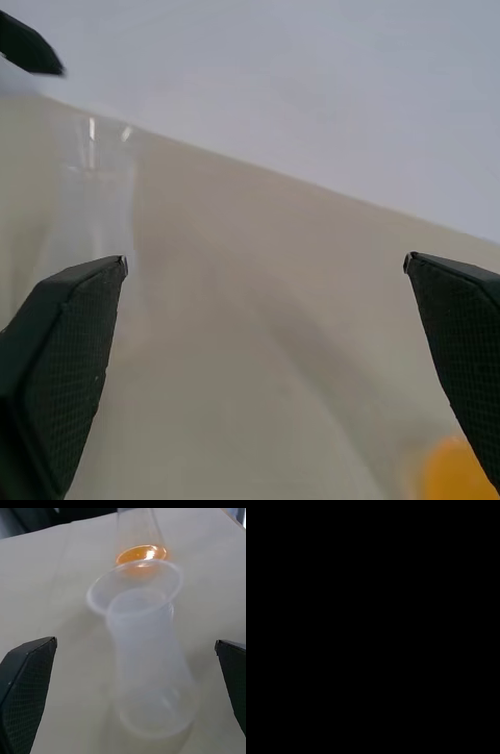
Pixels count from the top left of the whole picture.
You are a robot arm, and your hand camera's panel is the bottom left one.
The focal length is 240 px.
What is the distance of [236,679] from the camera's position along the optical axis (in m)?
0.086

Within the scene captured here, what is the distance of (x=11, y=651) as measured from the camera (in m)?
0.075

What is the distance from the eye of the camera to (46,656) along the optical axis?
0.284 feet

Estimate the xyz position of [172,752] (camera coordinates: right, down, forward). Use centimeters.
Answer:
(4.0, 9.7, 18.8)

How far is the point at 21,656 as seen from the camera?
0.071 metres

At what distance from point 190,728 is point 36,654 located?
0.162m

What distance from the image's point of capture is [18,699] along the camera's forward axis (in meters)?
0.063

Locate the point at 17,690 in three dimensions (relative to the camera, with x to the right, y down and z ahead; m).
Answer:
(-0.028, 0.016, 0.063)

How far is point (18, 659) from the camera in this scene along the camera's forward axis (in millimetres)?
70

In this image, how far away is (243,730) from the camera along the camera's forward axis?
80 mm

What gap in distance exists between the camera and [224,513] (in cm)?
52.4
